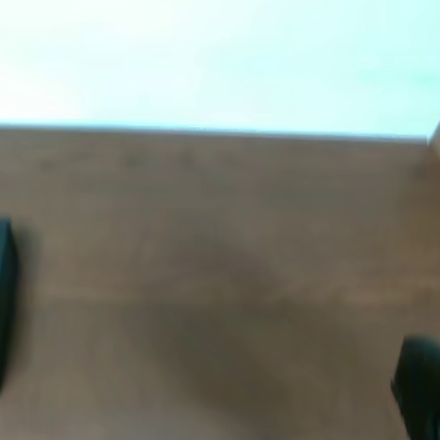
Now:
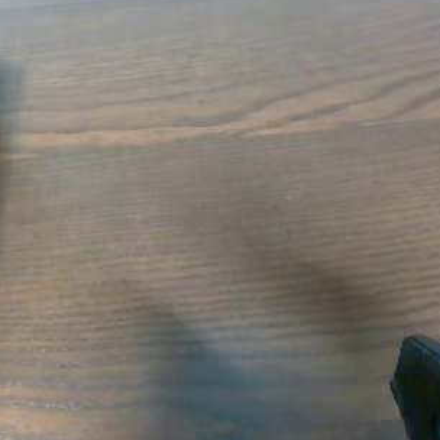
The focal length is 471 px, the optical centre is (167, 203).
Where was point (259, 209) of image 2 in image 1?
[168, 347]
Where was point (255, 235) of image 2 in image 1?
[164, 362]
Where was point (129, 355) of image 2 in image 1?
[97, 422]
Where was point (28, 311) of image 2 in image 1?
[48, 396]
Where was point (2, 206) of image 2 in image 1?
[32, 332]
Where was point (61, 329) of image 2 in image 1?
[65, 406]
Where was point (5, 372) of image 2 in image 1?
[37, 427]
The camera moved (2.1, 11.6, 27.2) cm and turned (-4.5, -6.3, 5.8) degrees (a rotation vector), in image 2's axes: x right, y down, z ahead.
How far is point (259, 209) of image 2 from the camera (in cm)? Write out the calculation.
Match in image 1: (168, 347)
Lens distortion: small
Without the rotation = (168, 347) rotated by (4.5, 6.3, -5.8) degrees = (232, 305)
Disparity in y = 305 - 209 = 96 px
Pixels from centre = 305 - 203 = 102 px
Depth = (focal length * move down - pixels from centre * move ahead) / disparity = (471 * 11.6 - 102 * 27.2) / 96 = (5463.6 - 2774.4) / 96 = 2689.2 / 96 = 28.0 cm
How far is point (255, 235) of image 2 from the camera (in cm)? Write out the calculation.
Match in image 1: (164, 362)
Lens distortion: small
Without the rotation = (164, 362) rotated by (4.5, 6.3, -5.8) degrees = (229, 320)
Disparity in y = 320 - 235 = 85 px
Pixels from centre = 320 - 203 = 117 px
Depth = (focal length * move down - pixels from centre * move ahead) / disparity = (471 * 11.6 - 117 * 27.2) / 85 = (5463.6 - 3182.4) / 85 = 2281.2 / 85 = 26.8 cm
